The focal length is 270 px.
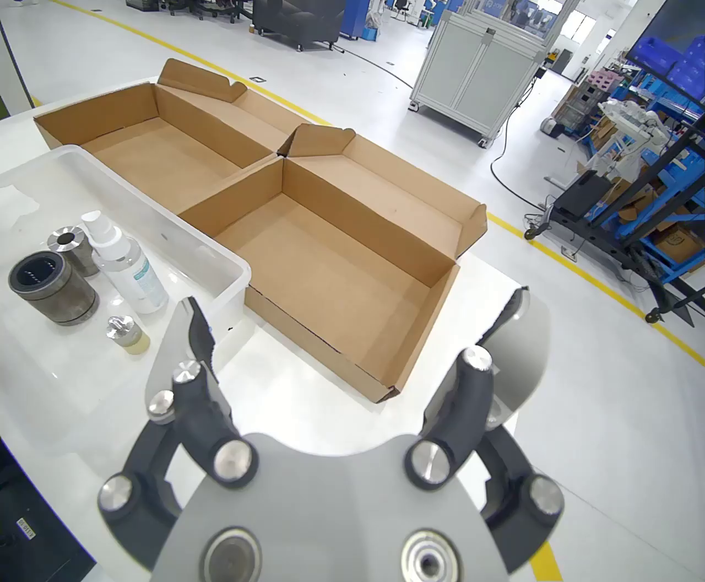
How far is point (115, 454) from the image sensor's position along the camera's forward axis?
0.750 ft

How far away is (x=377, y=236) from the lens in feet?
1.371

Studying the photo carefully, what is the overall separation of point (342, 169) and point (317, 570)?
513mm

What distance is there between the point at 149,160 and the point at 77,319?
0.305m

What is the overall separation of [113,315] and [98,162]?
179mm

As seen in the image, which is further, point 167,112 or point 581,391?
point 581,391

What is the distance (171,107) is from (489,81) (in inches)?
100.46

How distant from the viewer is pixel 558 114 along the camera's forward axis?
10.766 feet

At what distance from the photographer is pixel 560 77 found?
14.889 feet

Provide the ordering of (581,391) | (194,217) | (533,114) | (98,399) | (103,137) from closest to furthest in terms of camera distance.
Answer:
1. (98,399)
2. (194,217)
3. (103,137)
4. (581,391)
5. (533,114)

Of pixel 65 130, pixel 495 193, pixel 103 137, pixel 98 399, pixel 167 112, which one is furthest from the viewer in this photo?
pixel 495 193

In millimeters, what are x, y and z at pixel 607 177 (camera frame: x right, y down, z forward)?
(1636, -642, 1483)

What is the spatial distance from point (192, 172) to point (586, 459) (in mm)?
1564

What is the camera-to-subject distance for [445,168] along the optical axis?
1952 millimetres

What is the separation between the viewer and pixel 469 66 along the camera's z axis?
6.691ft

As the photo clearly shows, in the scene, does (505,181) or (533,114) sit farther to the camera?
(533,114)

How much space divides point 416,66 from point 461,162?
8.056 feet

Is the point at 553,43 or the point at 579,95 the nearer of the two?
the point at 553,43

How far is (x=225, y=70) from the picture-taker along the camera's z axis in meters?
2.100

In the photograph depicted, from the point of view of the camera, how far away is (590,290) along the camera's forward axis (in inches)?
60.57

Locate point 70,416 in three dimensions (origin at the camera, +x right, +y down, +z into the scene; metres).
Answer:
(-0.262, 0.130, 0.236)

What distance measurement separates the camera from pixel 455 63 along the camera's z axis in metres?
2.071

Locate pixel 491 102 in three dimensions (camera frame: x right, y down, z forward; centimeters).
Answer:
(126.2, -151.8, 212.2)
